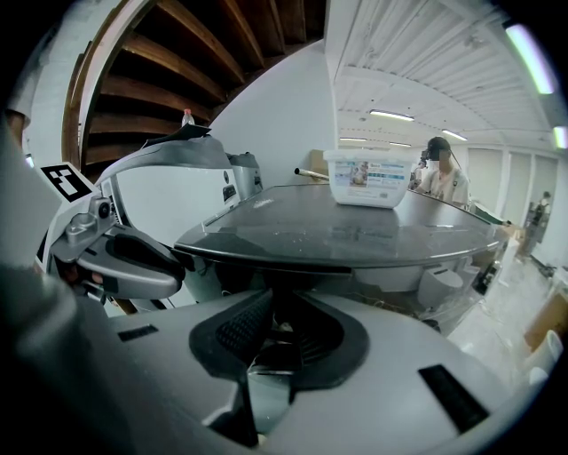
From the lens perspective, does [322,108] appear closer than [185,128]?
No

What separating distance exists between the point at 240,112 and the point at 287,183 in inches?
37.99

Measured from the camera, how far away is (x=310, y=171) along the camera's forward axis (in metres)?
0.756

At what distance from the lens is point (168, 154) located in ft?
0.903

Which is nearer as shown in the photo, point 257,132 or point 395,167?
point 395,167

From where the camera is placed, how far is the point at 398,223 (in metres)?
0.150

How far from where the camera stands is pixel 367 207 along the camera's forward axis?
0.729 feet

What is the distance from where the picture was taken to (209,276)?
0.436ft

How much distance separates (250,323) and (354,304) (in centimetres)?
6.8

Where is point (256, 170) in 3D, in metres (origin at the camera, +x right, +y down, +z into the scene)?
(-0.259, -0.485, 1.132)

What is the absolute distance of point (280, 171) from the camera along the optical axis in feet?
4.668

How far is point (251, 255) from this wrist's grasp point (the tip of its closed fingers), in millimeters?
37

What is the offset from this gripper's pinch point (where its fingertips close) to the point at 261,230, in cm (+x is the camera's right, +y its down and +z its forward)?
(-2.0, -4.6, 4.5)

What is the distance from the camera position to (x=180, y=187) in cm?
30.8

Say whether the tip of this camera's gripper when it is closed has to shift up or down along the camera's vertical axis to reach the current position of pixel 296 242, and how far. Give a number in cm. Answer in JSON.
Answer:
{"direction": "up", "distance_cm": 3.6}

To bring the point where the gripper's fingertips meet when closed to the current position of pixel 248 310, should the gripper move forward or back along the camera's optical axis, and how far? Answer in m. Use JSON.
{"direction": "back", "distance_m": 0.033}

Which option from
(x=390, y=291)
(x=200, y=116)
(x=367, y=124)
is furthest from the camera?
(x=367, y=124)

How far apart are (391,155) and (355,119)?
4.190 metres

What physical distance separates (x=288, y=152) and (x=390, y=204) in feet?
4.481

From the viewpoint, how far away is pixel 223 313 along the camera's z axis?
0.063m

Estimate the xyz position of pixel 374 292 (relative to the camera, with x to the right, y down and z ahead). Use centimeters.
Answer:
(7.9, 6.0, 9.7)

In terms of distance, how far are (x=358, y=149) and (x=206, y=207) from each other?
1.387ft

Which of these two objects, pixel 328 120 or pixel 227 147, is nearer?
pixel 328 120

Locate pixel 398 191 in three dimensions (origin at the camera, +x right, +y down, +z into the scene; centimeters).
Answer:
(19.4, -5.6, 18.5)

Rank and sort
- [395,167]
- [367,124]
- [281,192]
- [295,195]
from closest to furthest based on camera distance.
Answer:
1. [395,167]
2. [295,195]
3. [281,192]
4. [367,124]

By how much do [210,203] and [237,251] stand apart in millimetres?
352

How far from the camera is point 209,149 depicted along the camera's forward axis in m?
0.414
